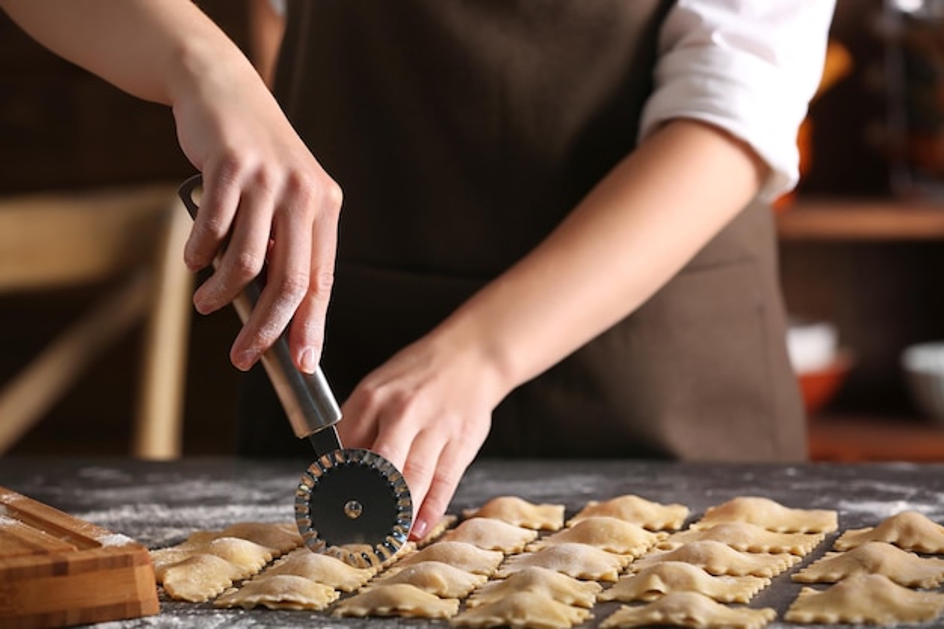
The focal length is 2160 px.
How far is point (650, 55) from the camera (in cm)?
128.2
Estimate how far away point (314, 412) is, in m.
0.980
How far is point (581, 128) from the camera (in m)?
1.272
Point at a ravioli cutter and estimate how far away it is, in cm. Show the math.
Location: (340, 474)
Opposite edges: (189, 181), (382, 561)
Size in the image = √((382 − 189)² + (561 − 181)²) = 426 px
Actual size ≈ 19.3 cm
Depth = focal length × actual size / size in the image = 2160 × 19.3 / 426 = 97.9 cm
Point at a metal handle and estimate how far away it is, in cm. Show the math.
Location: (278, 359)
Opposite edges: (184, 181), (320, 429)
Size in the image = √((320 − 184)² + (429 − 181)²) = 283 px
Actual size ≈ 12.8 cm
Depth = focal length × actual size / size in the image = 2160 × 12.8 / 283 = 97.7 cm
